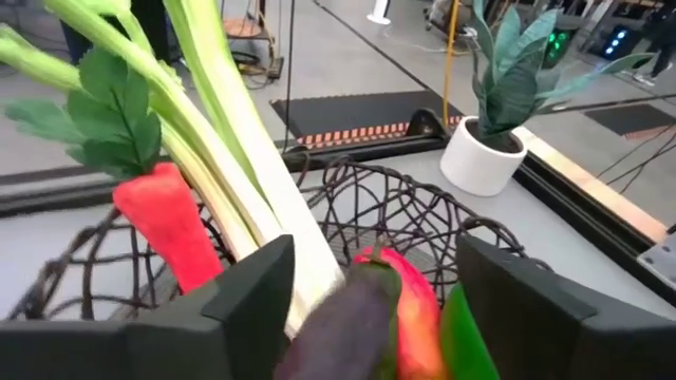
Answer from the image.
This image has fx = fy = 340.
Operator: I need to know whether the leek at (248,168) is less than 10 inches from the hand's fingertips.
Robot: Yes
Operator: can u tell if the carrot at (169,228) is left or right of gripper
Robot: Left!
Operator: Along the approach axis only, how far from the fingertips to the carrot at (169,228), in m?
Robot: 0.076 metres from the fingertips.
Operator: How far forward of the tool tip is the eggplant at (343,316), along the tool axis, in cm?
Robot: Still 5.3 centimetres.
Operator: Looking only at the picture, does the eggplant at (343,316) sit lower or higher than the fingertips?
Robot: In the picture, the eggplant at (343,316) appears lower than the fingertips.
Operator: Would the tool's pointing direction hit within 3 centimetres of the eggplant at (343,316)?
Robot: No
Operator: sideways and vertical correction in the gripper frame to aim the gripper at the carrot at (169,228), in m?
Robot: Move the gripper 0.106 metres left and 0.028 metres down.
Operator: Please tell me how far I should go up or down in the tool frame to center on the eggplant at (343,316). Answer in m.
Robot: It's 0.069 metres down in the gripper's frame.
